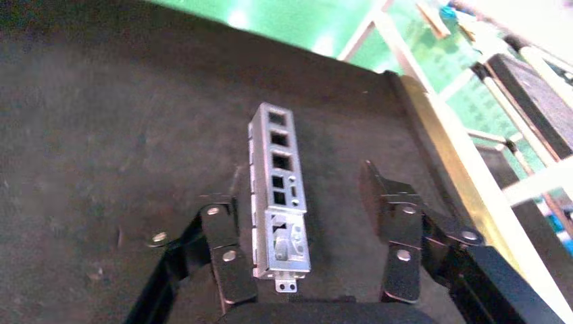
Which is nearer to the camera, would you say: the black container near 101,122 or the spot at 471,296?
The spot at 471,296.
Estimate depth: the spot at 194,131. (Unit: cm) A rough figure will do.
Around 22 cm.
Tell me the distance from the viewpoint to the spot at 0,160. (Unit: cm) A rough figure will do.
Somewhere near 15 cm.
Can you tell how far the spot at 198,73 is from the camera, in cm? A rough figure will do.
Depth: 25 cm.
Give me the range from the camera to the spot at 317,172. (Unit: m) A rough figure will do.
About 0.26 m from the camera.
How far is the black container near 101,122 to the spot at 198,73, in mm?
roughly 89 mm
